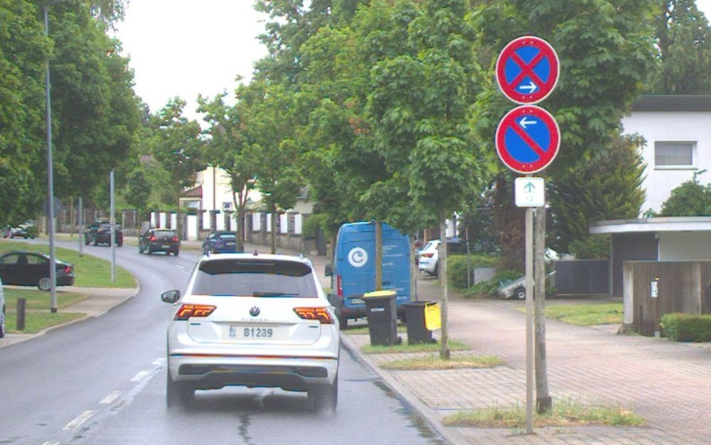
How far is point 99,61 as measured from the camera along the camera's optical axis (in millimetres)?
75536

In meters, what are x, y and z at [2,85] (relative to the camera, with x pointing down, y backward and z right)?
(-2.41, -43.71, -6.26)

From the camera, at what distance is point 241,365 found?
81.2 ft

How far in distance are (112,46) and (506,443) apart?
57.6 metres

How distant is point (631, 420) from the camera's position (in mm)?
22120

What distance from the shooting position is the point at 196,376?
25.1m

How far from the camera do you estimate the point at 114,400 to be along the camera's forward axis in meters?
25.0

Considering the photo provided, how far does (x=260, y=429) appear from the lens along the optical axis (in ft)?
70.5

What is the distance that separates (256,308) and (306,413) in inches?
58.8

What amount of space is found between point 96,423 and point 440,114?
15.9 m

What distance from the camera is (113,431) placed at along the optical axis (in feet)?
69.1

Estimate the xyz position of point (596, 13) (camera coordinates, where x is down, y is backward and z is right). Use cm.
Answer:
(-195, -2305, 226)

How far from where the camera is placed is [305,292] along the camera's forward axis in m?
24.8

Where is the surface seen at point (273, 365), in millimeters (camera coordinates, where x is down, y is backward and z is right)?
(1427, -24660, -820)

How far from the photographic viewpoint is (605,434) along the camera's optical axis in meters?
20.4
